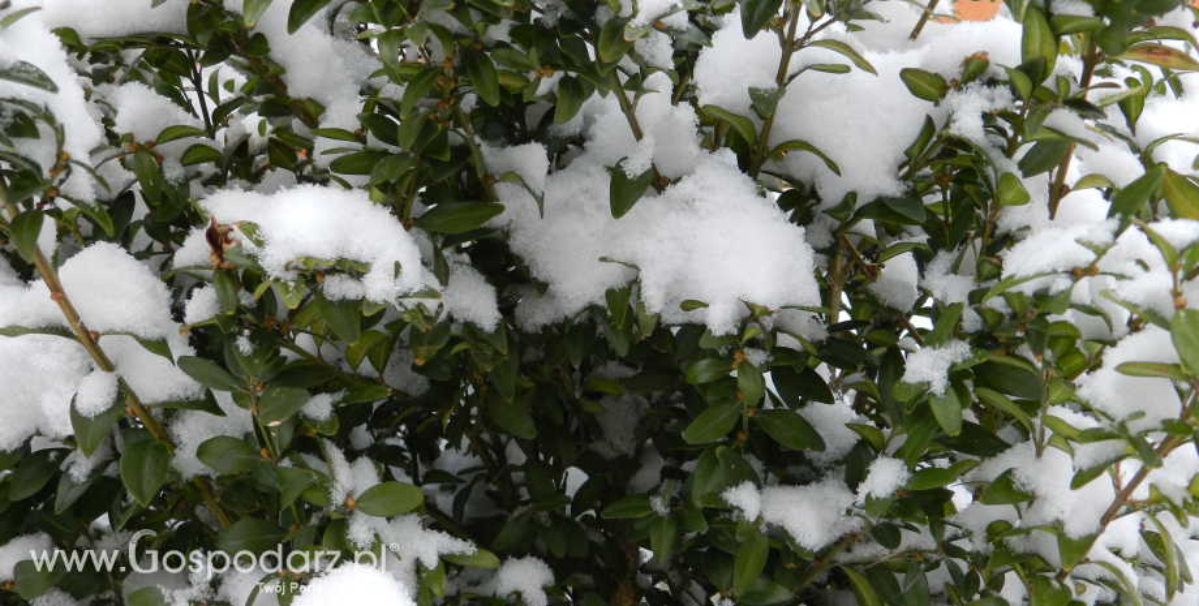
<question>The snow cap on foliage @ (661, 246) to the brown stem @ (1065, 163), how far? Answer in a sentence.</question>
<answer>The Euclidean distance from the snow cap on foliage @ (661, 246) to the brown stem @ (1065, 163) measures 10.1 centimeters.</answer>
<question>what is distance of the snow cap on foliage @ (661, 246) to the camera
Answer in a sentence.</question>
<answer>The z-distance from the camera to the snow cap on foliage @ (661, 246) is 31.8 centimeters.</answer>
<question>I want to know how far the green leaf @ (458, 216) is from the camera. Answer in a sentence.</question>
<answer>The estimated depth of the green leaf @ (458, 216) from the camera is 31.1 centimeters.</answer>
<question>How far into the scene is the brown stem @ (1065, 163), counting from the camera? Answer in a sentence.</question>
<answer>The brown stem @ (1065, 163) sits 30.7 centimeters from the camera.</answer>
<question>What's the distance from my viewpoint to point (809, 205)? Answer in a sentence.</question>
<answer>Point (809, 205) lies at roughly 33.8 centimeters from the camera.</answer>
